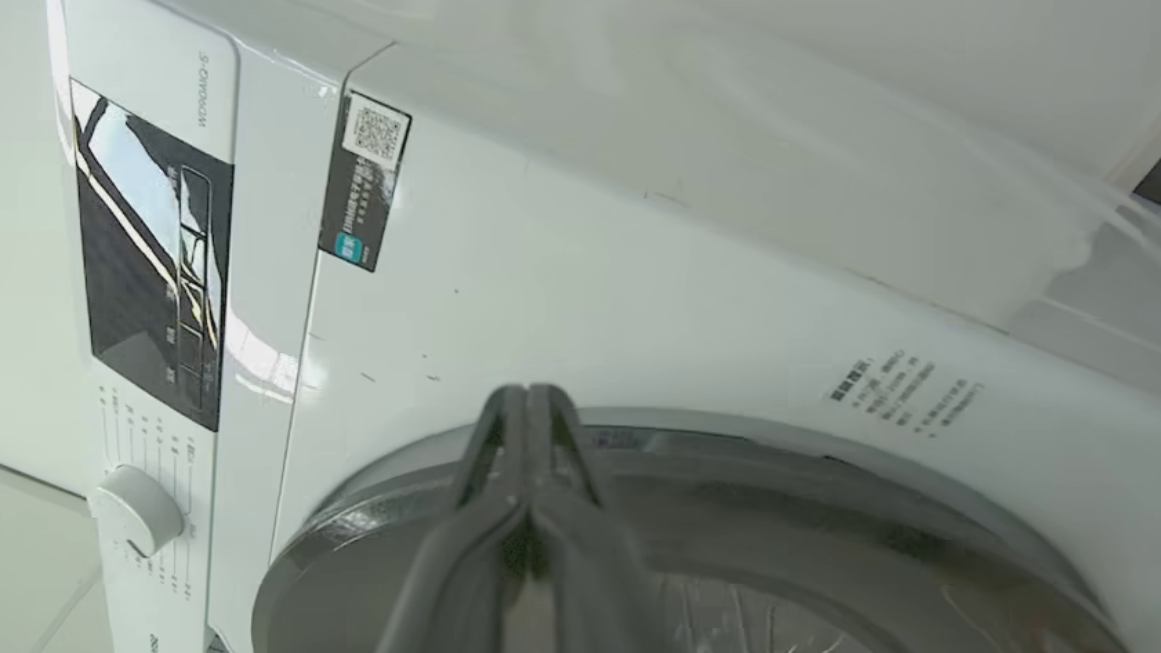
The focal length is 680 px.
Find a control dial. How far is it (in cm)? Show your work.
Pixel: (138, 511)
Opposite edges: (100, 485), (175, 539)
Size in pixels = sqrt((175 - 100)^2 + (539 - 485)^2) = 92 px
Real size: about 5.3 cm
Distance = focal length * real size / size in pixels = 680 * 5.3 / 92 = 39.2 cm
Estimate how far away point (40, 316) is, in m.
1.093
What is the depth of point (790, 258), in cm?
23.3
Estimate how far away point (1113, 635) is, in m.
0.252
